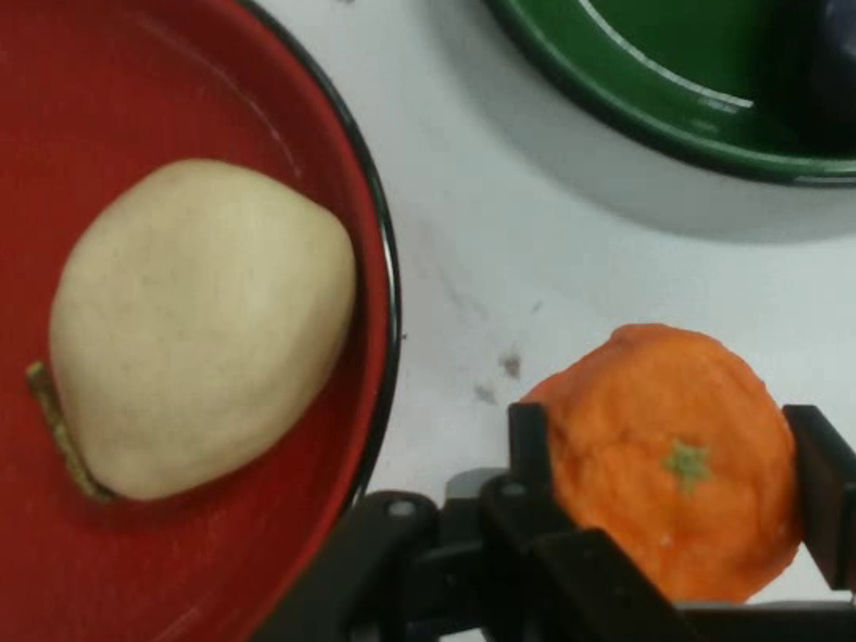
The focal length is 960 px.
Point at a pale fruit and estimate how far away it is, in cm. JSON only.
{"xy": [198, 328], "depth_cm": 22.6}
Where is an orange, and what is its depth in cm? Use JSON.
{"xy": [674, 481], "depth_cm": 15.9}
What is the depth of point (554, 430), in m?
0.17
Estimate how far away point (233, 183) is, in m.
0.24
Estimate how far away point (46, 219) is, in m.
0.30
